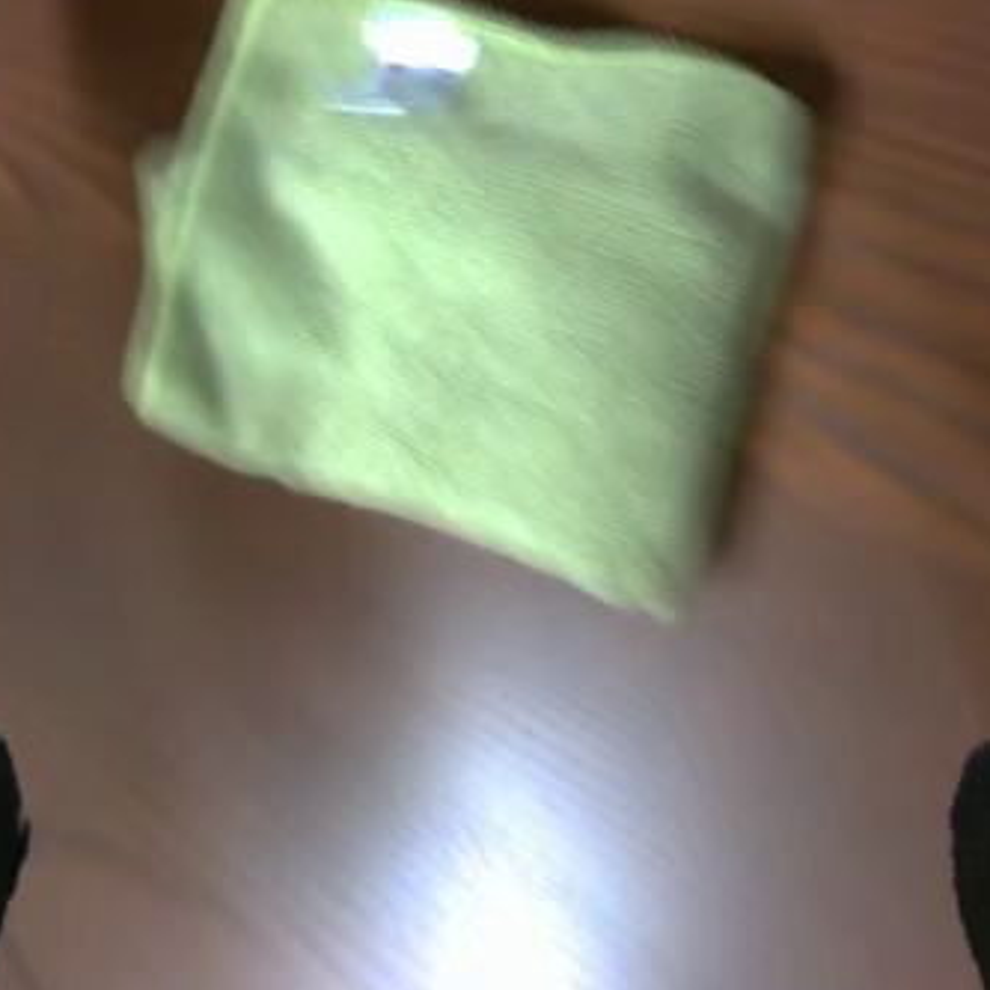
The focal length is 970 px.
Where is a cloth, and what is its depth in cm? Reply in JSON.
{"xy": [471, 298], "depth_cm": 22.2}
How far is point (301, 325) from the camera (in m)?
0.24
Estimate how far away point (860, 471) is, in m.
0.23
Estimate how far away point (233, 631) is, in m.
0.30
